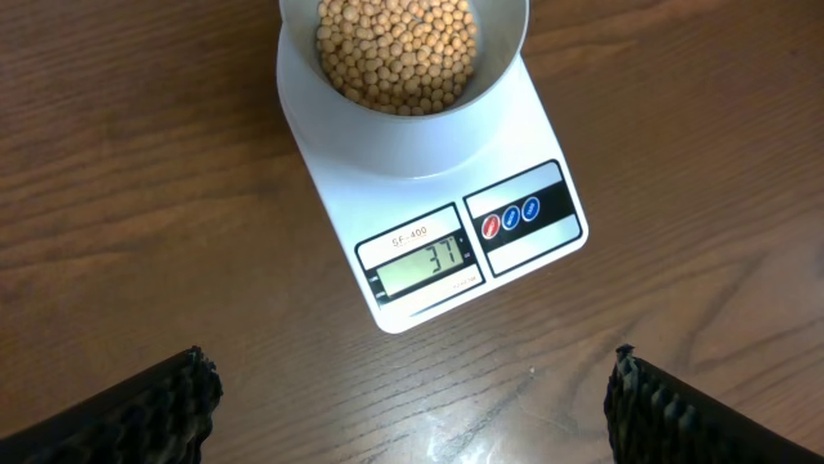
(1) Is the scale at (516, 181) sitting left or right of the fingertips?
Solution: right
(2) Quick one: depth of the scale at (516, 181)? Report lengths in centimeters.
Solution: 26.5
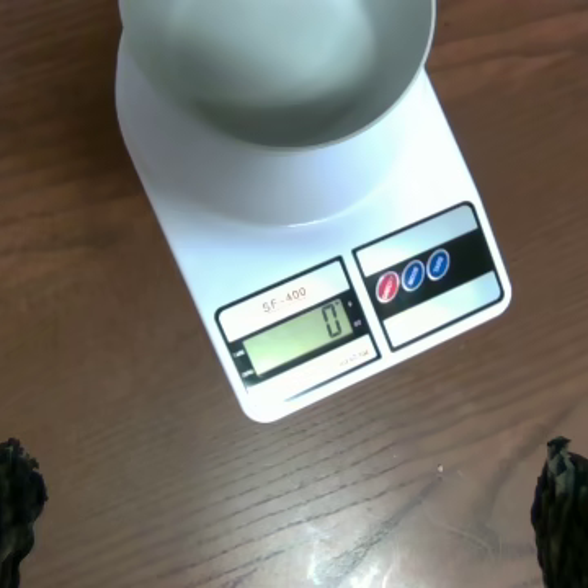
(3) Quick one: depth of the bowl at (275, 74)? Report lengths in centimeters.
Solution: 24.0
